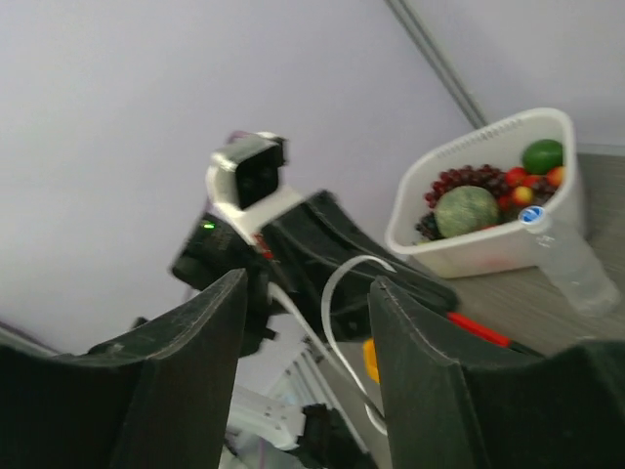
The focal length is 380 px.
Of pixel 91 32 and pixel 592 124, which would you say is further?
pixel 592 124

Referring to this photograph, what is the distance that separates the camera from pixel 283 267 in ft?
0.857

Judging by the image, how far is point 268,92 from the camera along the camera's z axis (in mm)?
778

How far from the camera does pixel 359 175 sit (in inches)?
35.50

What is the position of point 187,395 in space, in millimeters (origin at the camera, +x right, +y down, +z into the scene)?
(-28, 35, 84)

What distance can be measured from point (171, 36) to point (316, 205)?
602mm

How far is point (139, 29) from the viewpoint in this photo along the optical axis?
67.2 centimetres

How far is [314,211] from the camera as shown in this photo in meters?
0.267

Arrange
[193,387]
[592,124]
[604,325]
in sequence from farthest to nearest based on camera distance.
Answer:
[592,124]
[604,325]
[193,387]

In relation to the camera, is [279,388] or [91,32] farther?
[279,388]

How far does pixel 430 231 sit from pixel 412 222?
45 millimetres

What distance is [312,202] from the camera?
27.1cm

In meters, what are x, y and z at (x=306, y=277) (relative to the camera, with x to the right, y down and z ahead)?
(-0.005, 0.029, 0.260)

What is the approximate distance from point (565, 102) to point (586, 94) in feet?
0.155

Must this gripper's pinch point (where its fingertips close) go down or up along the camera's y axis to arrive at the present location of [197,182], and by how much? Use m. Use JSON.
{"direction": "up", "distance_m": 0.124}

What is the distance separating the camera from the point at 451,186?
2.675ft

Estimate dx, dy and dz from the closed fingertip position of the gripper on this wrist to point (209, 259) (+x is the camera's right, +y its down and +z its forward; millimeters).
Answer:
(-83, 3, 164)

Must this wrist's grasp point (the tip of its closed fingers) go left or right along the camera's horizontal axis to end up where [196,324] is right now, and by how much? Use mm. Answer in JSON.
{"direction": "left", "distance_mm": 25}

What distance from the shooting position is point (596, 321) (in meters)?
0.549

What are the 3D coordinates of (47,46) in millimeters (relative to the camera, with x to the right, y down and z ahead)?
(-448, -315, 635)

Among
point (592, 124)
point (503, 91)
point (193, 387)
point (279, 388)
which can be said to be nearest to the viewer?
point (193, 387)

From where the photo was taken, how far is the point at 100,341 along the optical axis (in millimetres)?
805

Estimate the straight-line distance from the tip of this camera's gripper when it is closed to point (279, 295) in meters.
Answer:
0.147

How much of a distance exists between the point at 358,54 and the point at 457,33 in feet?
0.668

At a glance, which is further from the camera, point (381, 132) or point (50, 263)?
point (381, 132)

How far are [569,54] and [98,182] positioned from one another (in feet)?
2.836

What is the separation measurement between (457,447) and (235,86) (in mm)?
783
